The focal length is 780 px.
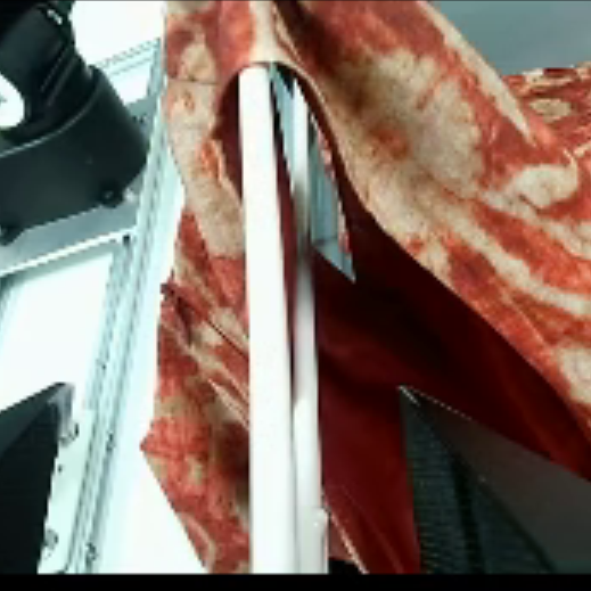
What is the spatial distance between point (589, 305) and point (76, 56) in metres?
0.51

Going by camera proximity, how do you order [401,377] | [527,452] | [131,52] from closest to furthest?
[527,452]
[401,377]
[131,52]

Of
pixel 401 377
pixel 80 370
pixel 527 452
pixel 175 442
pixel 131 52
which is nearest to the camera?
pixel 527 452

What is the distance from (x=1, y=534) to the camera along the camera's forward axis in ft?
0.42

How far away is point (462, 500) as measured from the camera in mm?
133

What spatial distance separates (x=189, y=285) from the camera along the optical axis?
30.1 centimetres

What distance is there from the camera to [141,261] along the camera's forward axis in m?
0.57

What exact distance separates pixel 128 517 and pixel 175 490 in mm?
87

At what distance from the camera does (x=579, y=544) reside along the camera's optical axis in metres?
0.10

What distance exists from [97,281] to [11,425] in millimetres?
452

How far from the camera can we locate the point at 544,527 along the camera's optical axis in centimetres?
10.8

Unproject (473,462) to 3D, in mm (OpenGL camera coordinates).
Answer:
(28, -27, -128)

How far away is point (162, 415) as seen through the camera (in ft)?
1.16

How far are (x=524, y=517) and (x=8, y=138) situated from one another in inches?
22.01

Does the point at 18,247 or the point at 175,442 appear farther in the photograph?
the point at 18,247

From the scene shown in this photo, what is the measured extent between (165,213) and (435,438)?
1.586 feet

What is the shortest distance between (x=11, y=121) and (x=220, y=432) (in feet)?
1.10

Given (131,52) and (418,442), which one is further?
(131,52)

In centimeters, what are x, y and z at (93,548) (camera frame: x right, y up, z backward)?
(-11.1, -13.9, -41.9)

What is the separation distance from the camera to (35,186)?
24.02 inches

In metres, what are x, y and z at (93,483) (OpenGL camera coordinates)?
(-0.117, -0.109, -0.445)

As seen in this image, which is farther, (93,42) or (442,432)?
(93,42)

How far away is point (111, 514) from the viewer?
0.43m
